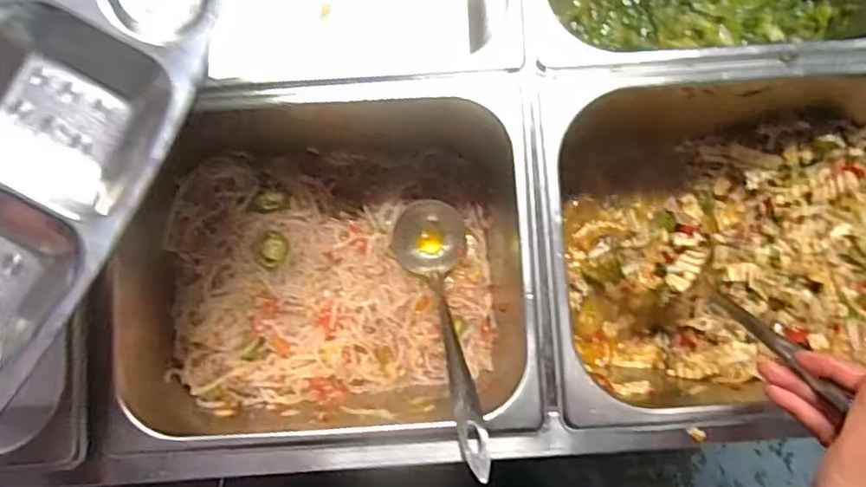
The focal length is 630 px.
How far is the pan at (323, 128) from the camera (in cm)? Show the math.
Edges: (112, 262), (534, 262)
Physical span ≈ 36.0 cm
Span in pixels = 534 - 112 = 422 px
Distance = focal length · physical span / span in pixels = 630 · 36.0 / 422 = 53.7 cm
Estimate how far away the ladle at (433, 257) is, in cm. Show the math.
Edges: (446, 202), (476, 480)
Physical span ≈ 23.1 cm
Span in pixels = √((476 - 446)² + (480 - 202)²) = 280 px
Distance = focal length · physical span / span in pixels = 630 · 23.1 / 280 = 52.0 cm
